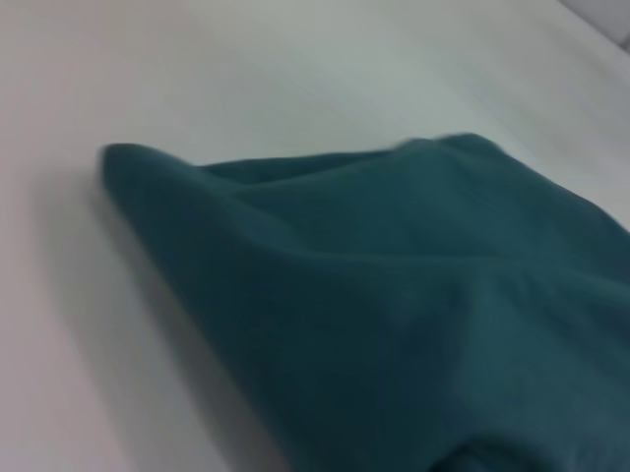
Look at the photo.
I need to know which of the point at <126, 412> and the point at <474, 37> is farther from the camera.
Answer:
The point at <474, 37>
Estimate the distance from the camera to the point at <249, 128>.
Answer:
Approx. 33.5 centimeters
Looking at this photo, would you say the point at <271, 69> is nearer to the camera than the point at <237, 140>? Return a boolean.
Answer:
False
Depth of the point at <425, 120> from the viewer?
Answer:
Approx. 41.7 centimeters
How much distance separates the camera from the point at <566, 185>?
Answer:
Approx. 43.2 centimeters
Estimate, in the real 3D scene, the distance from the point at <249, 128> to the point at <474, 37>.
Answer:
Approx. 30.9 centimeters
